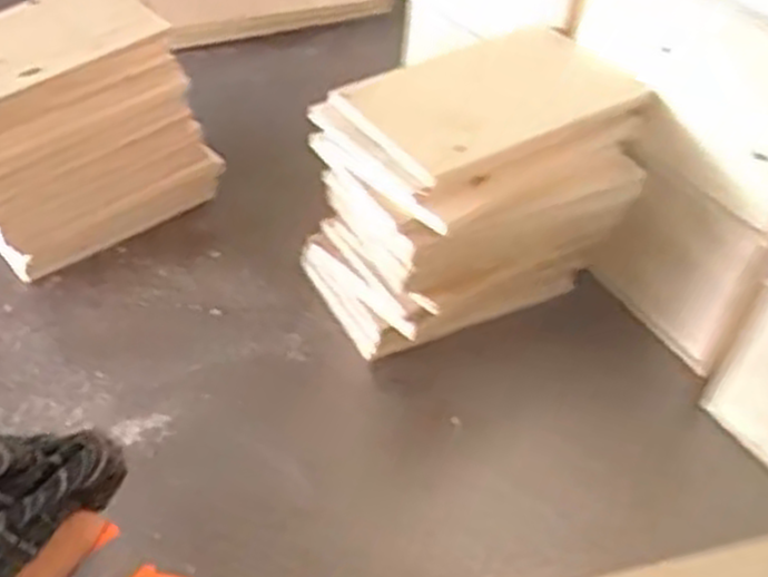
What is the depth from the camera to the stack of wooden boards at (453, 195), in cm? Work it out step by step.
Edges: (306, 241), (637, 129)
Real span parallel to the image plane ≈ 25.7 cm
Apparent span = √((637 − 306)² + (241 − 129)²) = 349 px
Focal length ≈ 890 px
Distance from the camera = focal length × real span ÷ apparent span = 890 × 25.7 ÷ 349 = 65.5 cm
